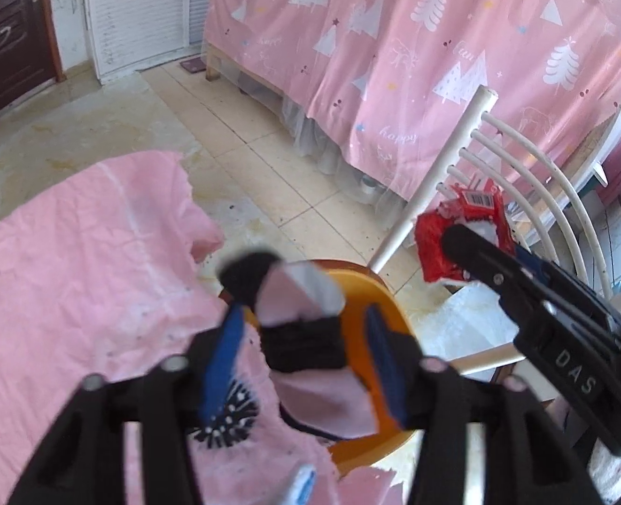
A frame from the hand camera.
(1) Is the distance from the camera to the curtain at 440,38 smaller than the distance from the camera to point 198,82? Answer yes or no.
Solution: yes
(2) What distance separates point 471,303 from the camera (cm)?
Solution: 114.6
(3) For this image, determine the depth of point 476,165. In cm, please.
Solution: 36.1
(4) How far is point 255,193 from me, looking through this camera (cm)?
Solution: 121.2
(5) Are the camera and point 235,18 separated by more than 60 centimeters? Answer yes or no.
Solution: yes
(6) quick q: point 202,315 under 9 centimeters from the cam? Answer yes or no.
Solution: no
